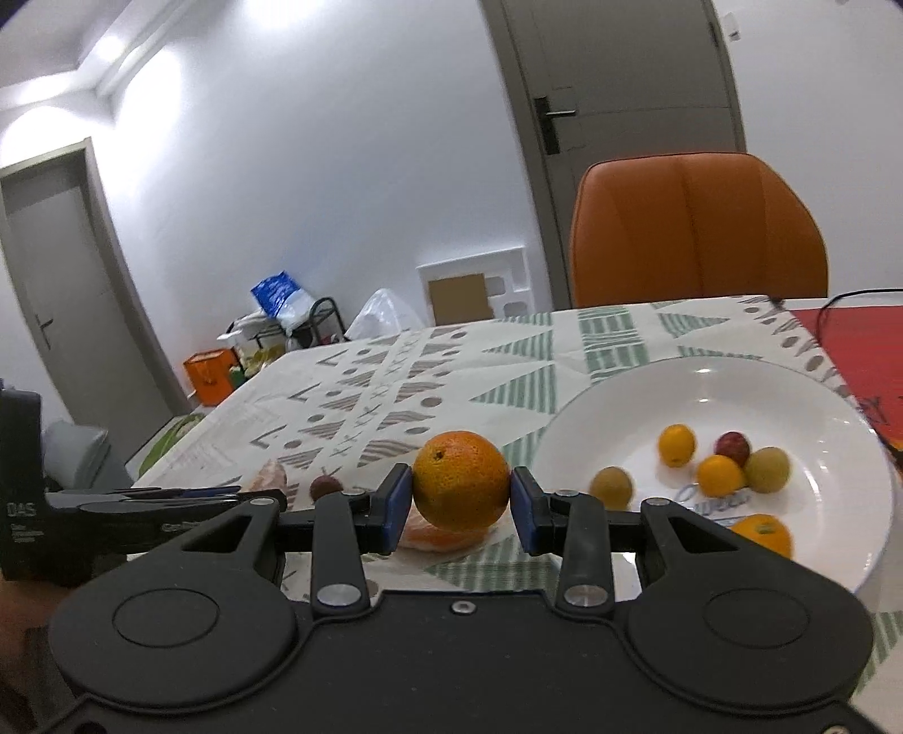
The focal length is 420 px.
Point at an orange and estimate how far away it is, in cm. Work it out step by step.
Location: (459, 470)
Edges: (460, 431), (460, 532)
Size in the image = 532 − 431 = 101 px
Real size ≈ 3.4 cm
Distance = focal length × real size / size in the image = 420 × 3.4 / 101 = 14.1 cm
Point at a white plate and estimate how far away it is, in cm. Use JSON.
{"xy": [619, 427], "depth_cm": 25.6}
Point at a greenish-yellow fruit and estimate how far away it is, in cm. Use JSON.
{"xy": [766, 470], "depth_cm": 18.0}
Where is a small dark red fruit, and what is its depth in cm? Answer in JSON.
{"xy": [732, 444], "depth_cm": 20.5}
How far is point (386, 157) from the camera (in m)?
1.561
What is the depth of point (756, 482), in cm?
18.6
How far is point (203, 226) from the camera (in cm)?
189.7
